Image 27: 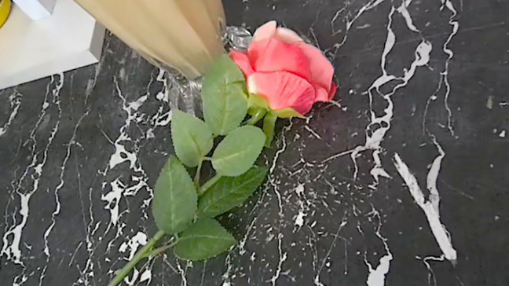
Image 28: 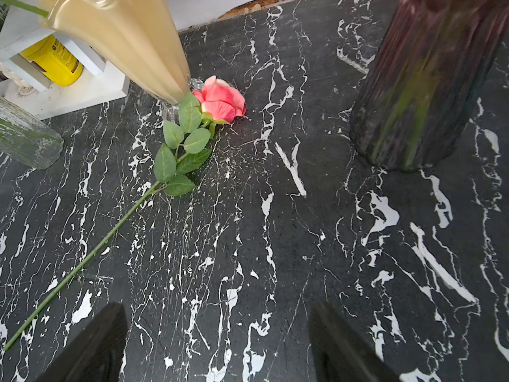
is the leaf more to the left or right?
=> left
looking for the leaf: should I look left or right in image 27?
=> left
